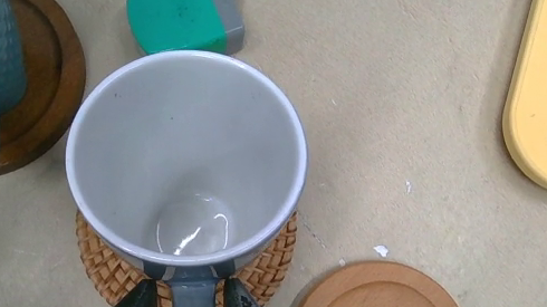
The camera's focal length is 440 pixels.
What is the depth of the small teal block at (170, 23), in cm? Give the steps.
Real span ≈ 5.3 cm
Edges: (134, 36), (235, 2)
Apparent span = √((235 - 134)² + (36 - 2)²) = 107 px
Distance from the camera = focal length · real span / apparent span = 440 · 5.3 / 107 = 21.8 cm
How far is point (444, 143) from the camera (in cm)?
23.0
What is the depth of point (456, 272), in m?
0.219
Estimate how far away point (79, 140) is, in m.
0.121
